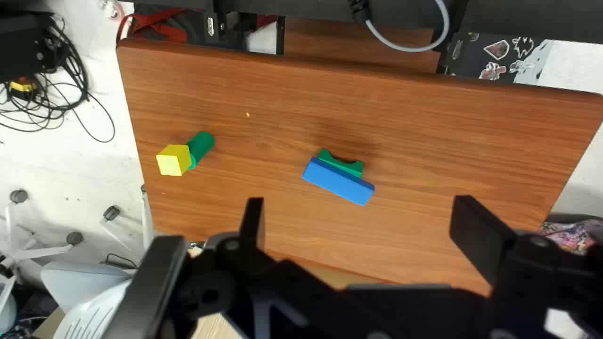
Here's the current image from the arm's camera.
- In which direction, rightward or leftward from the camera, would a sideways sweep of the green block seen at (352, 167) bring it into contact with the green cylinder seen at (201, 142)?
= leftward
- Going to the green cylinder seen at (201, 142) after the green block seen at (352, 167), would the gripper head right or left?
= left
